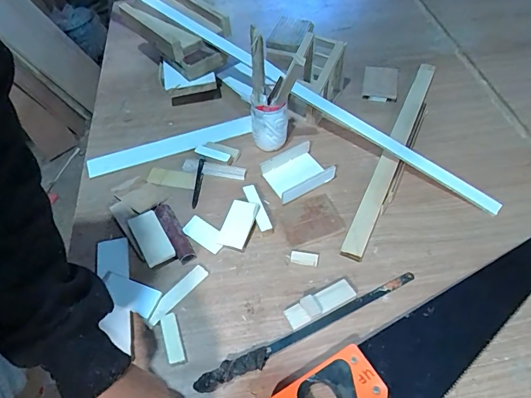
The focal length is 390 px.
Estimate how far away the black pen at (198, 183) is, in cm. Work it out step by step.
Opposite edges: (203, 157), (194, 209)
Physical size parallel to the image plane: about 8.7 cm
Size in pixels = sqrt((203 - 194)^2 + (209 - 157)^2) = 53 px
Depth = focal length * physical size / size in pixels = 390 * 8.7 / 53 = 64.0 cm
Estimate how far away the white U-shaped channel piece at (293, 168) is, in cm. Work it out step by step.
Opposite edges: (277, 196), (335, 165)
Physical size parallel to the image plane: about 10.8 cm
Size in pixels = sqrt((335 - 277)^2 + (196 - 165)^2) = 66 px
Depth = focal length * physical size / size in pixels = 390 * 10.8 / 66 = 63.8 cm
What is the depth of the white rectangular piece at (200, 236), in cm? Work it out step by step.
Opposite edges: (187, 223), (221, 247)
Physical size parallel to the image plane: about 6.5 cm
Size in pixels = sqrt((221 - 187)^2 + (247 - 223)^2) = 42 px
Depth = focal length * physical size / size in pixels = 390 * 6.5 / 42 = 60.4 cm
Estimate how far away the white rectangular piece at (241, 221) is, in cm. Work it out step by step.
Opposite edges: (247, 201), (228, 247)
Physical size parallel to the image plane: about 7.4 cm
Size in pixels = sqrt((247 - 228)^2 + (247 - 201)^2) = 50 px
Depth = focal length * physical size / size in pixels = 390 * 7.4 / 50 = 57.7 cm
